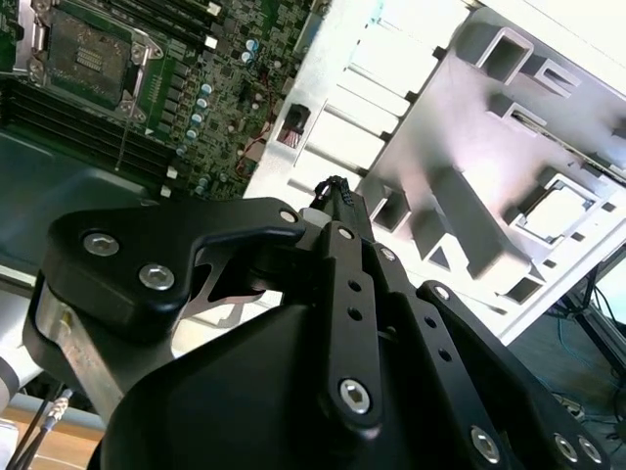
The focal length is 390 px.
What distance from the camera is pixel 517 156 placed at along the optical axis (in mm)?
352

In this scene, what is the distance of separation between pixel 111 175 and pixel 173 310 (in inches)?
12.91

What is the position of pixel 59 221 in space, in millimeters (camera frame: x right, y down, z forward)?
(-51, -2, 77)

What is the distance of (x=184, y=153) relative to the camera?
1.104ft

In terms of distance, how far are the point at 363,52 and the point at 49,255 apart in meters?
0.297

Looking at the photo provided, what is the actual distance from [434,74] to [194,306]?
29.5 centimetres

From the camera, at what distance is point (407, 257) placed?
1.384 ft

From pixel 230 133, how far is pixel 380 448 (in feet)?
0.993

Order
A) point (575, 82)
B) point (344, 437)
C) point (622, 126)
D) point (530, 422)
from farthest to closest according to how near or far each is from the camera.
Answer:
point (622, 126) > point (575, 82) > point (530, 422) > point (344, 437)

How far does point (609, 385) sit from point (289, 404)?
2.332 meters

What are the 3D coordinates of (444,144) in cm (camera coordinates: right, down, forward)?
(12.0, -7.9, 34.8)

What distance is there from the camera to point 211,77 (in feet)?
1.008

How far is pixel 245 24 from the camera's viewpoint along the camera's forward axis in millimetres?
287

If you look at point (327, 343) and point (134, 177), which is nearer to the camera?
point (327, 343)

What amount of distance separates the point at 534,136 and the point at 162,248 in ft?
1.174

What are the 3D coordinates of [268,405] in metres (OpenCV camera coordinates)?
(-0.007, 0.029, 0.065)

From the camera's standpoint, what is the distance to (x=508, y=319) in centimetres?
47.0

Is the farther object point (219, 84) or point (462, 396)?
point (219, 84)

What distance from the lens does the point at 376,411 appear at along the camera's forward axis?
6.5cm

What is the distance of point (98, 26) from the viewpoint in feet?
0.946

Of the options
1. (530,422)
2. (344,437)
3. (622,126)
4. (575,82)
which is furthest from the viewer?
(622,126)

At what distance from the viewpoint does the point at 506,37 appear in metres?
0.269

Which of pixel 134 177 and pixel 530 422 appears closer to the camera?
pixel 530 422
